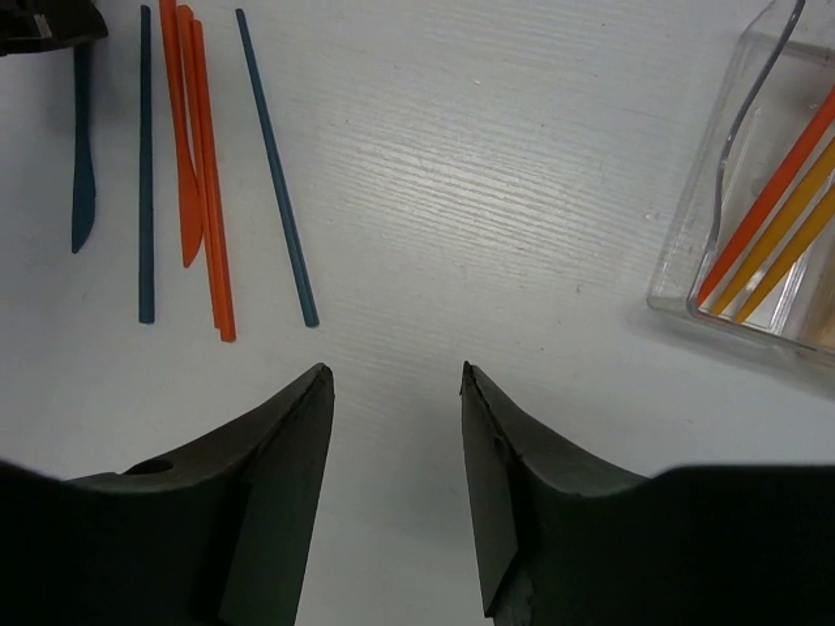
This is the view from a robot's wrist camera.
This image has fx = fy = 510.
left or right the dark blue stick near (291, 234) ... left
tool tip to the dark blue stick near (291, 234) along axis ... 14.2 centimetres
